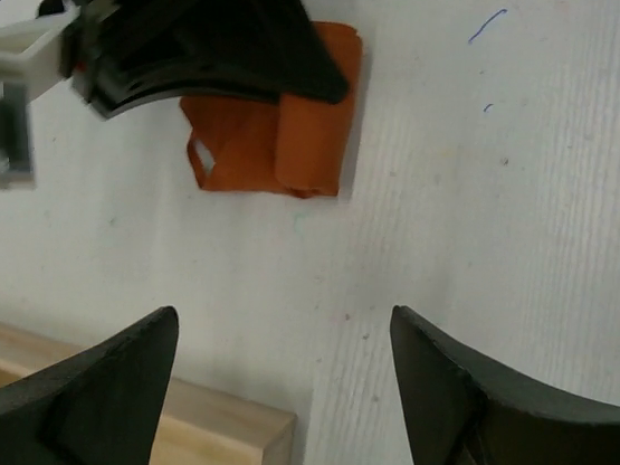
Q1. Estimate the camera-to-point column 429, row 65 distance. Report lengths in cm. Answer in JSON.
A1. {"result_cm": 25}

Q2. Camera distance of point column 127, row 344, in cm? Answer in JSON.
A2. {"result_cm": 10}

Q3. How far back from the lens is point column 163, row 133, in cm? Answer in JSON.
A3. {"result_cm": 31}

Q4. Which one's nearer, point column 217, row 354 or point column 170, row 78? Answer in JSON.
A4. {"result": "point column 170, row 78"}

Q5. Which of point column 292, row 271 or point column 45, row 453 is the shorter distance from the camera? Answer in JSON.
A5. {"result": "point column 45, row 453"}

